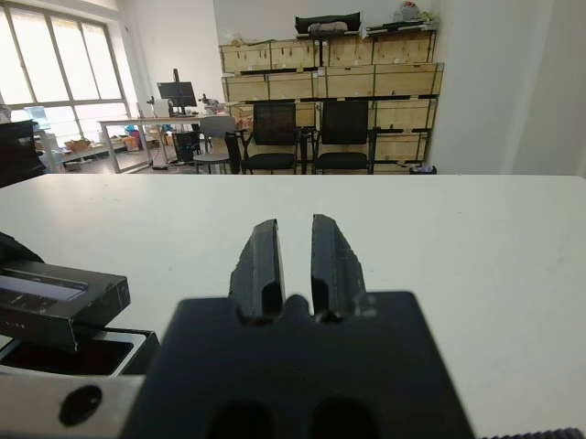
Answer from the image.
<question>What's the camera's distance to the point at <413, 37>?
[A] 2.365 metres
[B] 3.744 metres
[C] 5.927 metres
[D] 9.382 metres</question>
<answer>[A] 2.365 metres</answer>
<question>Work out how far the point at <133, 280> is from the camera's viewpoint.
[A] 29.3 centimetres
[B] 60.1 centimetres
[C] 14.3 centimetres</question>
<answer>[A] 29.3 centimetres</answer>
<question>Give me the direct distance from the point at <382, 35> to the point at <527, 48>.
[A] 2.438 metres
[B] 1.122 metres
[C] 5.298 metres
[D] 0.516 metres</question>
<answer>[B] 1.122 metres</answer>
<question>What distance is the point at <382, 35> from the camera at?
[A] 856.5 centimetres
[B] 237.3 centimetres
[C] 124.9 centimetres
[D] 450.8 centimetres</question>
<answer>[B] 237.3 centimetres</answer>
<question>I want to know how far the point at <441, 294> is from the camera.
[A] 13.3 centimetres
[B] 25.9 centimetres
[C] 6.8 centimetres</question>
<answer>[B] 25.9 centimetres</answer>
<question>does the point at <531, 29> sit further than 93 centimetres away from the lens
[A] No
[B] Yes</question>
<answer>[B] Yes</answer>
